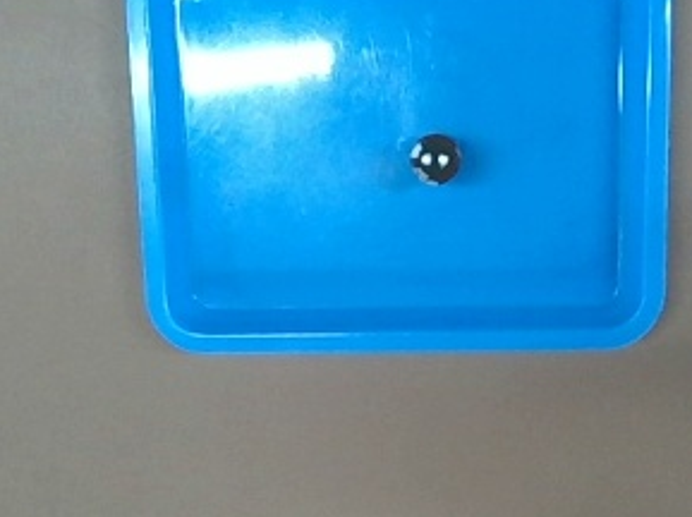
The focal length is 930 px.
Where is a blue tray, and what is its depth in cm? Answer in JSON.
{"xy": [300, 56], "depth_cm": 59.7}
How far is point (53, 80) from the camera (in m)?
0.601
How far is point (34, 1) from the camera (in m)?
0.593
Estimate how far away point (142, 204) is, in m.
0.591
